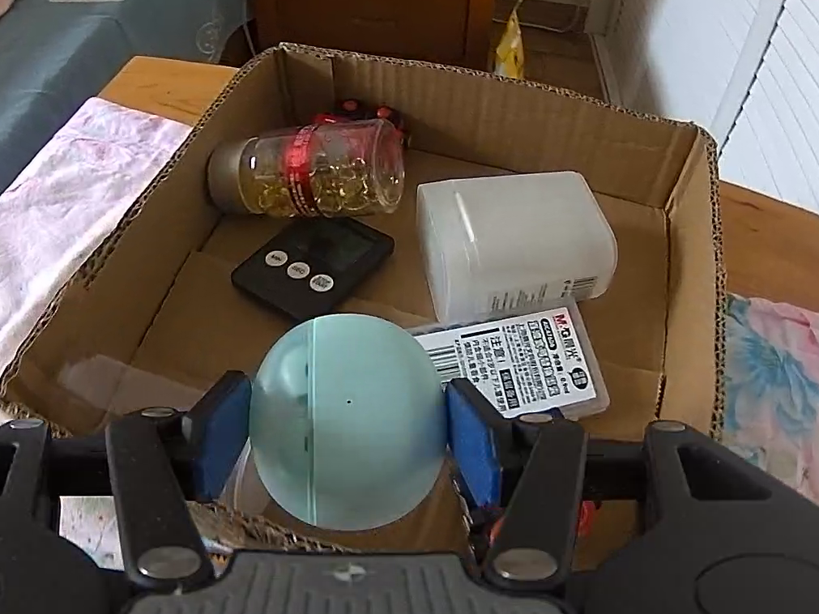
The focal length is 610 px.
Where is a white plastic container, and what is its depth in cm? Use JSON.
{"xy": [506, 243], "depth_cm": 25.3}
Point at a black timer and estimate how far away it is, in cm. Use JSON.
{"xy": [313, 265], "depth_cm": 28.6}
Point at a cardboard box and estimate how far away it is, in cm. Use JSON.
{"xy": [155, 301], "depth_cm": 28.6}
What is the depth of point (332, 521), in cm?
12.2
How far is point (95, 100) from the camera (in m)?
0.433
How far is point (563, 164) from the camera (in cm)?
32.5
